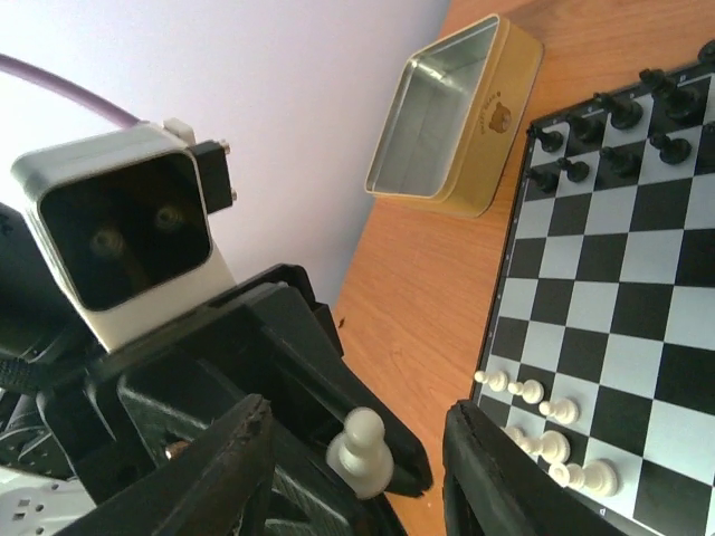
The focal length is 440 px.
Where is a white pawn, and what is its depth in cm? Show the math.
Pixel: (359, 455)
Edges: (340, 475), (384, 436)
Size in the image = sqrt((384 - 340)^2 + (475 - 436)^2) = 59 px
Actual size: about 1.4 cm
Depth = focal length * actual size / size in the image = 440 * 1.4 / 59 = 10.4 cm
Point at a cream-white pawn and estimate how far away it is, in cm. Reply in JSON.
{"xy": [564, 410], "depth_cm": 26.7}
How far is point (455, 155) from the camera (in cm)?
39.6
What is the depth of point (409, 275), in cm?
51.4
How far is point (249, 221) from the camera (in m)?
0.649
